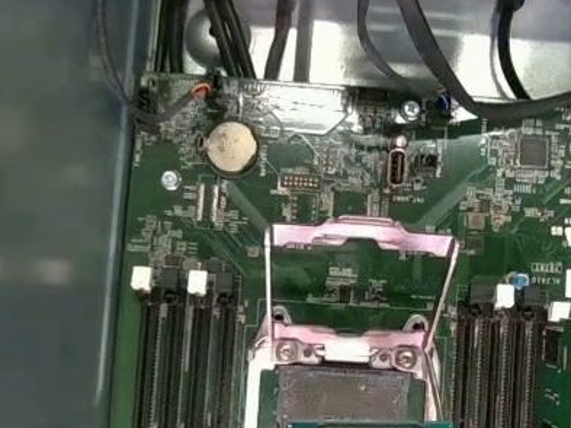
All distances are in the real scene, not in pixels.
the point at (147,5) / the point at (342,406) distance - 18 centimetres.
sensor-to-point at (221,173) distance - 23 centimetres.
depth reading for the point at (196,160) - 24 centimetres.
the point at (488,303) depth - 21 centimetres.
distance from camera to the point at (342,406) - 22 centimetres.
